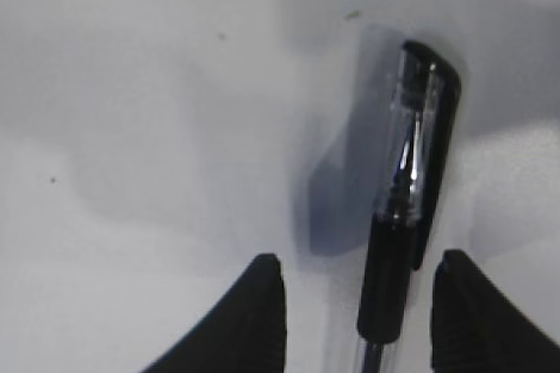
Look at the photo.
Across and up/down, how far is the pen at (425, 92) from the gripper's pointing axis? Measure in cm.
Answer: In the tool frame, pointing the fingers straight at the pen at (425, 92) calls for a shift of 1.4cm to the right and 3.6cm up.
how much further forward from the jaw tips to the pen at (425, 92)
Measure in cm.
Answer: 0.6cm from the fingertips.
